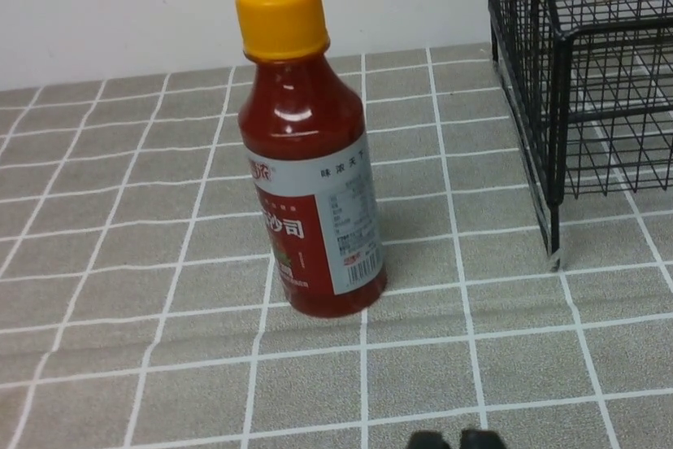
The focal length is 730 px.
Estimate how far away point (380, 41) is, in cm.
53.7
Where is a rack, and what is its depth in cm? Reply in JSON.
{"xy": [607, 58], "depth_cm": 51.8}
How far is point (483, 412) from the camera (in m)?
0.292
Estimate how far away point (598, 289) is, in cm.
34.3
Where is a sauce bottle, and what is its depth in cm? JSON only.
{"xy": [303, 132], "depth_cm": 26.9}
